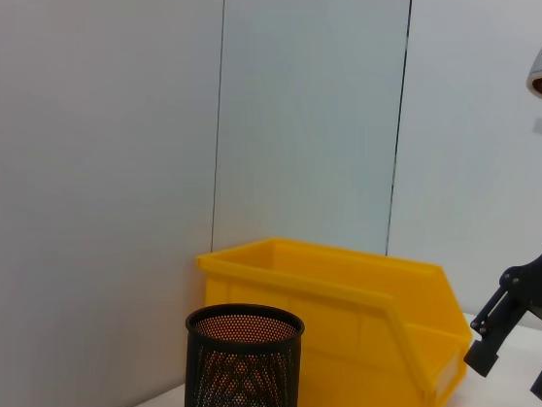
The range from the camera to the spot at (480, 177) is 823 millimeters.
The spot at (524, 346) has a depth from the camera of 718 millimeters.
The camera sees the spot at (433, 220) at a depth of 863 millimeters.
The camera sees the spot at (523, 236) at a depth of 800 millimeters.
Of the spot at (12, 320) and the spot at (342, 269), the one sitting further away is the spot at (342, 269).
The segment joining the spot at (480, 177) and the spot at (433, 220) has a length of 90 millimeters.
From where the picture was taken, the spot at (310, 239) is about 720 millimeters away.
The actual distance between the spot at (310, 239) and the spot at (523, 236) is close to 300 millimeters.
